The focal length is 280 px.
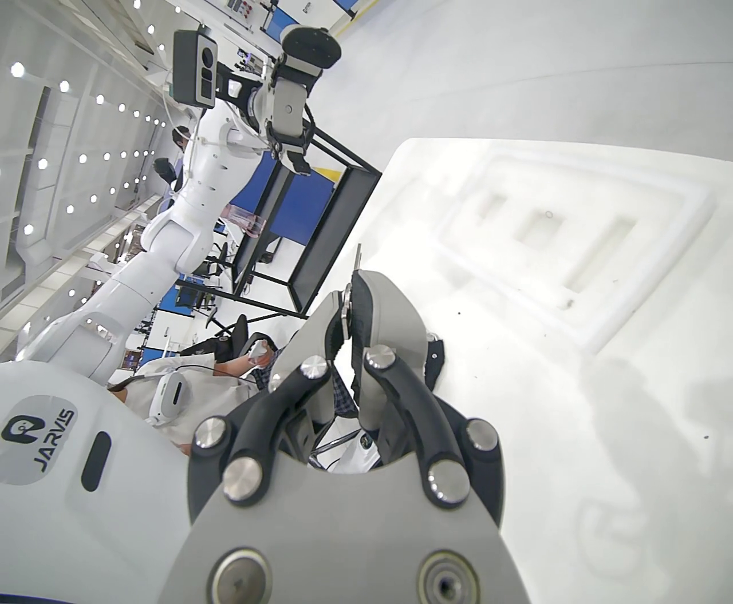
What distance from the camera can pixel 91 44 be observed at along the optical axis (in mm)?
3381

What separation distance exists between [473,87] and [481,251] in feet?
5.03

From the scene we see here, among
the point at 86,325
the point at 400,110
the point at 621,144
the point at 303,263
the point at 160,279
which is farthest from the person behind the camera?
the point at 400,110

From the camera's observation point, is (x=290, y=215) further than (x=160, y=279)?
Yes

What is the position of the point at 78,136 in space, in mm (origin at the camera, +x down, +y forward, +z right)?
(-2400, 3969, -4374)

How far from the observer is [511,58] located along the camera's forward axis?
1283mm

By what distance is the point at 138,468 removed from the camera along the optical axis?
312mm

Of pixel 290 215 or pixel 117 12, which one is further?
pixel 117 12

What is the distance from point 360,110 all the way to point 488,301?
9.010 ft

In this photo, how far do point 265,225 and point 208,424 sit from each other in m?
1.18

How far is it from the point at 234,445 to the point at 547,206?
447mm

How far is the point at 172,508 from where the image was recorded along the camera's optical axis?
0.32m

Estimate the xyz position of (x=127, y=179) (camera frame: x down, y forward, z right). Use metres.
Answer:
(-2.248, 5.417, -4.702)

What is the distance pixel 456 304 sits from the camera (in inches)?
18.49

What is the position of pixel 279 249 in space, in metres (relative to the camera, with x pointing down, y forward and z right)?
(-0.462, 3.269, -0.913)

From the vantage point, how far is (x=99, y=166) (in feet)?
15.51

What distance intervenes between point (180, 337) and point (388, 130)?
4923 mm

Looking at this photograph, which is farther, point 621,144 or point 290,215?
point 290,215

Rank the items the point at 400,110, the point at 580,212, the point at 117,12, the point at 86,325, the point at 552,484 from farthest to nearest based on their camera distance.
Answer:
the point at 117,12, the point at 400,110, the point at 86,325, the point at 580,212, the point at 552,484

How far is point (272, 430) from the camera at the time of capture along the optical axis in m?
0.07

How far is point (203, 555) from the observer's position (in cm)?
4.7

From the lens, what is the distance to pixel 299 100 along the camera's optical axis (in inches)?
12.34

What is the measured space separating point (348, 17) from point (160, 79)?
3.86 m
